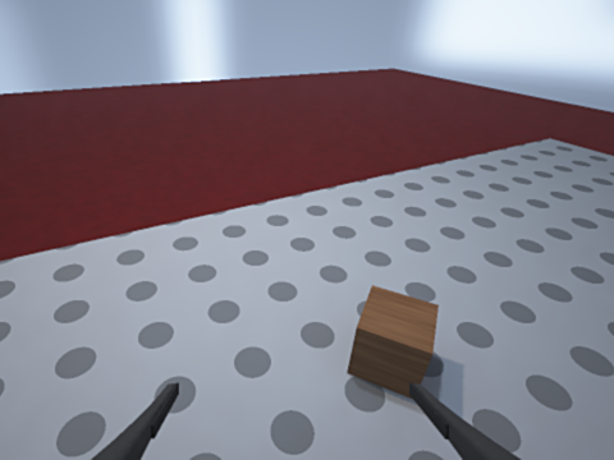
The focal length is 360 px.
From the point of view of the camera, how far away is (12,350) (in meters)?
0.20

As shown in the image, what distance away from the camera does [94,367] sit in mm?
200

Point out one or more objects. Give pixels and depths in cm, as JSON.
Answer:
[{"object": "block", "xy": [393, 340], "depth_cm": 19.1}]

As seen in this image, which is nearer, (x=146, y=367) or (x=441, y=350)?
(x=146, y=367)

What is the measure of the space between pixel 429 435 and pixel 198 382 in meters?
0.12

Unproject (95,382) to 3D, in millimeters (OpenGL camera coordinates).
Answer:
(-120, -86, -192)

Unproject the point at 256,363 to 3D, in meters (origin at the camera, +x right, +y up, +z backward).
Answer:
(-0.031, -0.080, -0.215)

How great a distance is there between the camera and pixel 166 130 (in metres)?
2.58

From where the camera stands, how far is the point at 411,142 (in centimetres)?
266.3

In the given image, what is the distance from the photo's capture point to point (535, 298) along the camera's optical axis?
29.0cm

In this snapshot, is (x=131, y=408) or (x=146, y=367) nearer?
(x=131, y=408)

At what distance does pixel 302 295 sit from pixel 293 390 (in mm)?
79

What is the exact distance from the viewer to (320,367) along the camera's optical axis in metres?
0.22

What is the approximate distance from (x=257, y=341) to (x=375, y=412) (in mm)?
79

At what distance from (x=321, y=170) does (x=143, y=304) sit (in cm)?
192.3

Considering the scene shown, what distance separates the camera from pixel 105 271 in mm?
272

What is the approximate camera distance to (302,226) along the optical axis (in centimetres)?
35.3
